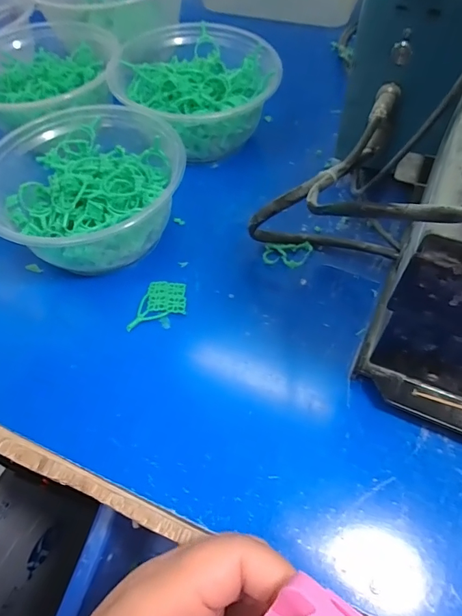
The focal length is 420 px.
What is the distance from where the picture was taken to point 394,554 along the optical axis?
7.99 inches

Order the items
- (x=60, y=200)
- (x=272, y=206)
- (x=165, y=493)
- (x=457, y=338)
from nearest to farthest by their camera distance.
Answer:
1. (x=457, y=338)
2. (x=165, y=493)
3. (x=272, y=206)
4. (x=60, y=200)

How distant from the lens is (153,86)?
33.0 cm

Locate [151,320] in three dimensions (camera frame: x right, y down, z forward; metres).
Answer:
(-0.052, 0.008, 0.278)

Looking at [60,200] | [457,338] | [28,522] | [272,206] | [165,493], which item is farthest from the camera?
[28,522]

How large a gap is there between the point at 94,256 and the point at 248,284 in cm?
10.6

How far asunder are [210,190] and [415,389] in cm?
21.8

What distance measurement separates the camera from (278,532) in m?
0.210

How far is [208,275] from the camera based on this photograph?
0.299 m

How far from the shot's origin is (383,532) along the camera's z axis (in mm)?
208

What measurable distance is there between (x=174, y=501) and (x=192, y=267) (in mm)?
155

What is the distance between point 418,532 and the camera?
20.7 centimetres

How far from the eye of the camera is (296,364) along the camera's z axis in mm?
261

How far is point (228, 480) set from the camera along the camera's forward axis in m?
0.225

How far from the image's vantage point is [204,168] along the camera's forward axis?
0.367 meters

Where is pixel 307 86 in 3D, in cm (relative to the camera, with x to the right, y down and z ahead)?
(7.4, -21.5, 41.3)

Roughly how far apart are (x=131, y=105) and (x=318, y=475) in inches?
11.08

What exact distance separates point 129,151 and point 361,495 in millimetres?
278

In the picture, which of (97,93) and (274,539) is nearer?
(274,539)

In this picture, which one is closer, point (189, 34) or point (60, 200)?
point (60, 200)

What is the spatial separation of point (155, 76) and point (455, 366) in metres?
0.295

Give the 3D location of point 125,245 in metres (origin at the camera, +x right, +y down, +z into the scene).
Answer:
(-0.071, -0.042, 0.287)
